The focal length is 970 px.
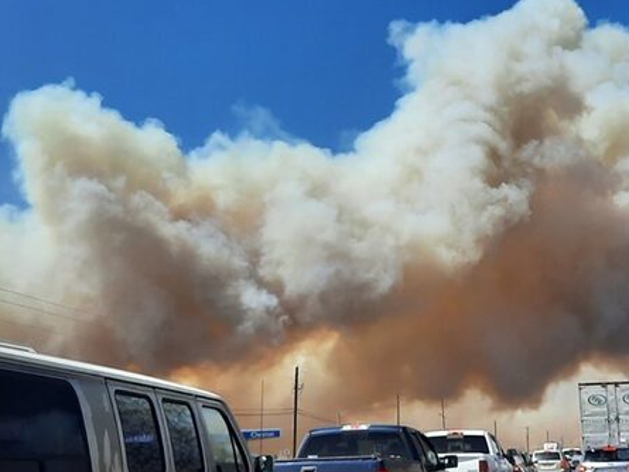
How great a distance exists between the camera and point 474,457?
55.2 feet

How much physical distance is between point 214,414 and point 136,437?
133cm

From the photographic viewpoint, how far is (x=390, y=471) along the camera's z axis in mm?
10509

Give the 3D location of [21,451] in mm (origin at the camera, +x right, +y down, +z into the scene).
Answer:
(-1343, 990, 4420)

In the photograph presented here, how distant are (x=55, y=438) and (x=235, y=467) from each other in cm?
243

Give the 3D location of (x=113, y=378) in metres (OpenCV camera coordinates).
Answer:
(-1.13, 0.80, 5.45)

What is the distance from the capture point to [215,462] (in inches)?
258

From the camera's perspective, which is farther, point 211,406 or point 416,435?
point 416,435

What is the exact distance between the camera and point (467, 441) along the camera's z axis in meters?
18.3

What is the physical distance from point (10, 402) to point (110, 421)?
861mm

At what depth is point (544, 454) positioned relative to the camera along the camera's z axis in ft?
136

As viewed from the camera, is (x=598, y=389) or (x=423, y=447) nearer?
(x=423, y=447)

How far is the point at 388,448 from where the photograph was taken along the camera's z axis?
39.2 ft

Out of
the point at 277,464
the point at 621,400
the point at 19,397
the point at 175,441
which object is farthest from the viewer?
the point at 621,400

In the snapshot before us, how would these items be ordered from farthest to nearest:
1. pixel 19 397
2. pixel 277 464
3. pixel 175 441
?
1. pixel 277 464
2. pixel 175 441
3. pixel 19 397

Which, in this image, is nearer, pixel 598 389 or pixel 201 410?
pixel 201 410

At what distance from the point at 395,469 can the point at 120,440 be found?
5.94 meters

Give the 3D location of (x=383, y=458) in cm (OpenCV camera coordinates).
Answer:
(75, 241, 1060)

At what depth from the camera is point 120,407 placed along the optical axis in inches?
213

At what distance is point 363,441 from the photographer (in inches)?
472

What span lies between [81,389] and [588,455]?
17486 millimetres

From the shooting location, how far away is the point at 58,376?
4.89m

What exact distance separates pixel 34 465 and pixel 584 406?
30.7 metres
